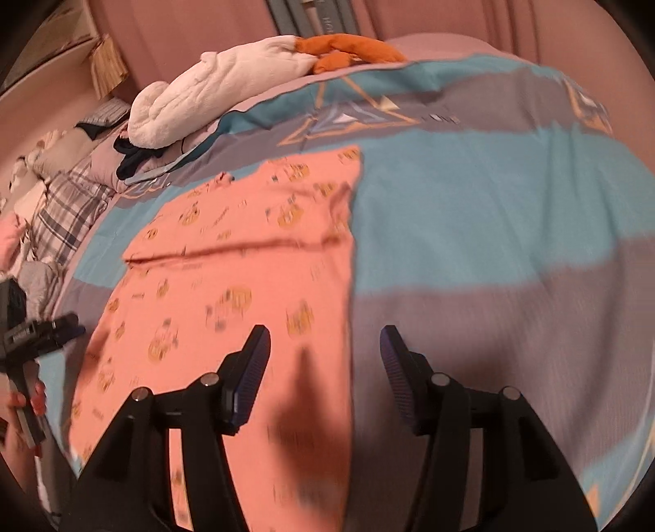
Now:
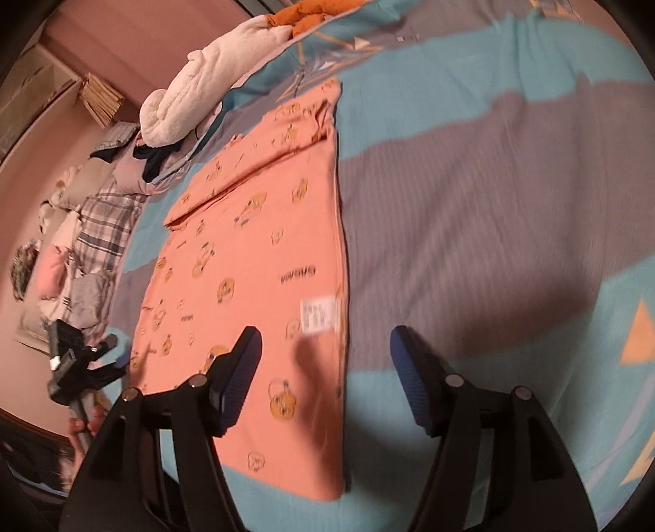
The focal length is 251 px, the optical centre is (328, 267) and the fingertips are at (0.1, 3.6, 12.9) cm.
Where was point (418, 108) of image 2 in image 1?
[458, 240]
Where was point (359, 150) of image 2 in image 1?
[382, 285]
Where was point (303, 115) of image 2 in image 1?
[313, 192]
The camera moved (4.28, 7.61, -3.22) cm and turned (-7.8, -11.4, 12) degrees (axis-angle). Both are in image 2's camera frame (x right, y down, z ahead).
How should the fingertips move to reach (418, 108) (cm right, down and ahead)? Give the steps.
Same point in image 1: (458, 240)
Lens distortion: noticeable, but triangulation still works here
Corrected for the turn = (458, 240) rotated by (7.8, 11.4, -12) degrees = (521, 161)
Shift in x = 521 - 418 = 103 px
Pixels from centre = 521 - 328 = 193 px
Depth = (focal length × move right - pixels from centre × move ahead) / shift = (251 × 4.28 - 193 × (-3.22)) / 103 = (1074.28 - (-621.46)) / 103 = 1695.74 / 103 = 16.5 cm
Right of the camera ≈ 7.3 cm
Down from the camera ≈ -13.0 cm
Offset = (right, down, depth) - fingertips = (7.3, -13.0, 16.5) - (0.1, 3.6, 12.9) = (7.2, -16.6, 3.6) cm
Would the fingertips close on that exact spot? no
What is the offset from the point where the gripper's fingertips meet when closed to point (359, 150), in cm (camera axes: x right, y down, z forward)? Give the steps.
Same point in image 1: (382, 285)
Lens distortion: too large to triangulate
Estimated depth ≈ 18.7 cm
Right of the camera ≈ 2.5 cm
Down from the camera ≈ -9.5 cm
Offset = (right, down, depth) - fingertips = (2.5, -9.5, 18.7) - (0.1, 3.6, 12.9) = (2.4, -13.1, 5.8) cm
Would the fingertips close on that exact spot? no
